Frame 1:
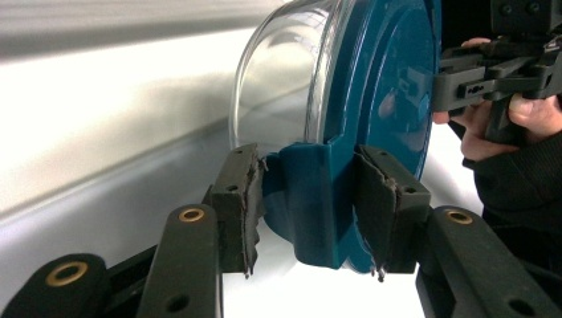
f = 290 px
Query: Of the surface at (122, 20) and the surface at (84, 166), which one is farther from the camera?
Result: surface at (122, 20)
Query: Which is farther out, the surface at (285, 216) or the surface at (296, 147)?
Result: surface at (285, 216)
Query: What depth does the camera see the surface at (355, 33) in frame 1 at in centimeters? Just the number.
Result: 9.4
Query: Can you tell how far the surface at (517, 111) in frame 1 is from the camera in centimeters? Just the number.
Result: 21.5
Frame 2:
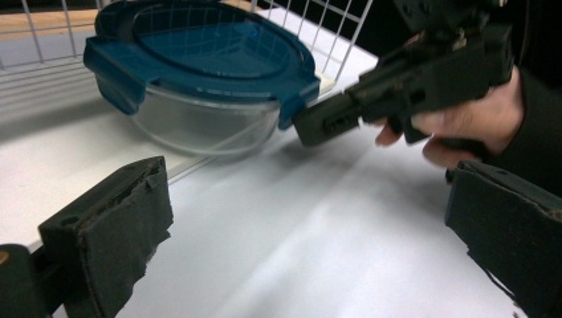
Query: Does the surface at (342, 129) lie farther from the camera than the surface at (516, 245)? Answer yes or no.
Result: yes
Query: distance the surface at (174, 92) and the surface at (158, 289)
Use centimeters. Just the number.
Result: 10.9
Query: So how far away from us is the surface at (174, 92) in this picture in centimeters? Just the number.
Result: 16.5
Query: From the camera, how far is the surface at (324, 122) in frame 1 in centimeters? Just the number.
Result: 9.7
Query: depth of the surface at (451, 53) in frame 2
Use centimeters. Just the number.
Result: 15.8
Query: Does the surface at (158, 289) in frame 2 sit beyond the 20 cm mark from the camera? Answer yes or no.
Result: no
